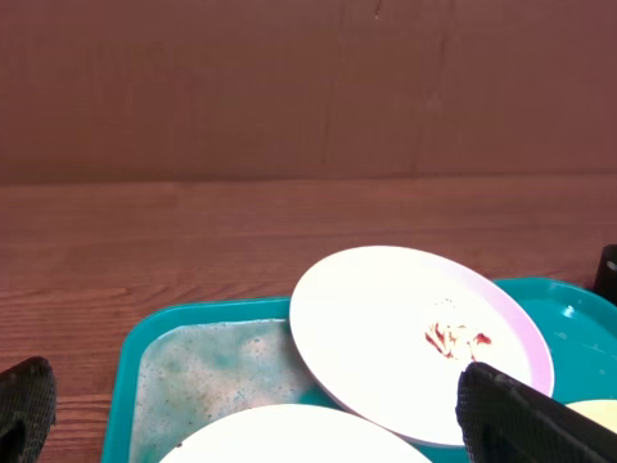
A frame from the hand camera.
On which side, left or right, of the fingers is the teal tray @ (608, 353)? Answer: For the teal tray @ (608, 353), it's right.
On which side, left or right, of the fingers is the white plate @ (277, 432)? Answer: For the white plate @ (277, 432), it's right.
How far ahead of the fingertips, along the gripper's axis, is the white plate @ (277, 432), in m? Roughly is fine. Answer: About 0.07 meters, forward only.
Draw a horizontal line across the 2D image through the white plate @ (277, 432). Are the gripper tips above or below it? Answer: In the 2D image, the gripper tips are above the white plate @ (277, 432).
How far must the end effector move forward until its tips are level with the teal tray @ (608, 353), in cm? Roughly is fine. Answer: 18 centimeters in the pointing direction.
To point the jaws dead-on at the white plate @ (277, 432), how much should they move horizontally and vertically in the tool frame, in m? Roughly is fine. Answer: Shift 0.01 meters to the right and 0.11 meters down.
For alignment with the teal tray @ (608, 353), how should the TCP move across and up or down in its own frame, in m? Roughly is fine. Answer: To center the teal tray @ (608, 353) on the tool axis, the gripper moves 0.28 meters to the right and 0.16 meters down.
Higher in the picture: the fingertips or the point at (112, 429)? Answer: In the picture, the fingertips appear higher than the point at (112, 429).
